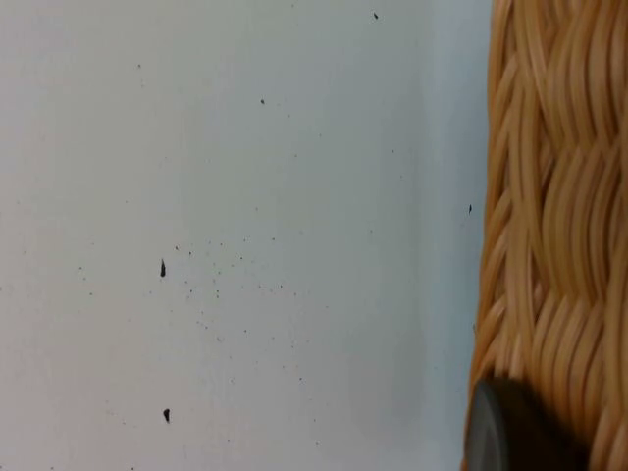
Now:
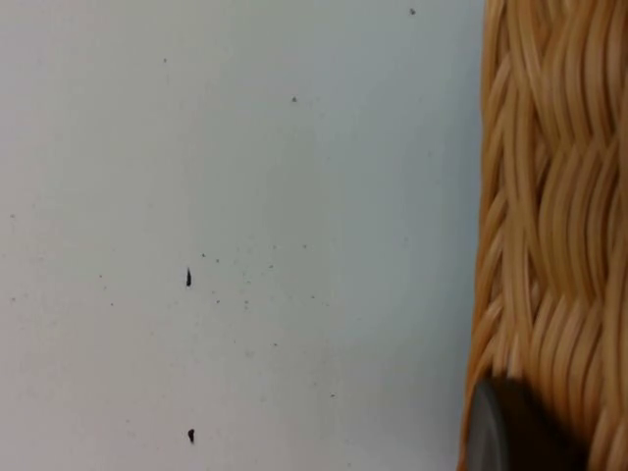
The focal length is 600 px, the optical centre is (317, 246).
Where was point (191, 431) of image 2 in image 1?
[167, 411]
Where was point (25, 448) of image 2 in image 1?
[12, 426]
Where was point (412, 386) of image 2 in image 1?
[379, 367]
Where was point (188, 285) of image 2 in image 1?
[163, 275]
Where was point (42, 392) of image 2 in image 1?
[28, 373]
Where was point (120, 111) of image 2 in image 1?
[95, 114]
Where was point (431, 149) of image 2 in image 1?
[392, 145]
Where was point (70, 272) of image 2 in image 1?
[51, 263]
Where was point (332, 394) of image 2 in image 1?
[302, 376]
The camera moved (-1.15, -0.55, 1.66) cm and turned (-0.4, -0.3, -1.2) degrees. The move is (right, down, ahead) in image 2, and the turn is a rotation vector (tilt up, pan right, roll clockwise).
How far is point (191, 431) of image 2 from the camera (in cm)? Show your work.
Same point in image 1: (167, 411)
Lens distortion: small
Corrected for the turn = (167, 411) rotated by (0.4, 0.3, 1.2) degrees = (167, 403)
Shift in y = 403 − 431 = -28 px
Pixels from centre = 403 − 246 = 157 px
Depth = (focal length × move down − pixels from centre × move ahead) / shift = (600 × (-0.55) − 157 × 1.66) / (-28) = (-330 − 260.62) / (-28) = -590.62 / (-28) = 21.1 cm
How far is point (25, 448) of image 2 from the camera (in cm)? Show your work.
Same point in image 1: (12, 426)
Lens distortion: small
Corrected for the turn = (12, 426) rotated by (0.4, 0.3, 1.2) degrees = (13, 415)
Shift in y = 415 − 448 = -33 px
Pixels from centre = 415 − 246 = 169 px
Depth = (focal length × move down − pixels from centre × move ahead) / shift = (600 × (-0.55) − 169 × 1.66) / (-33) = (-330 − 280.54) / (-33) = -610.54 / (-33) = 18.5 cm
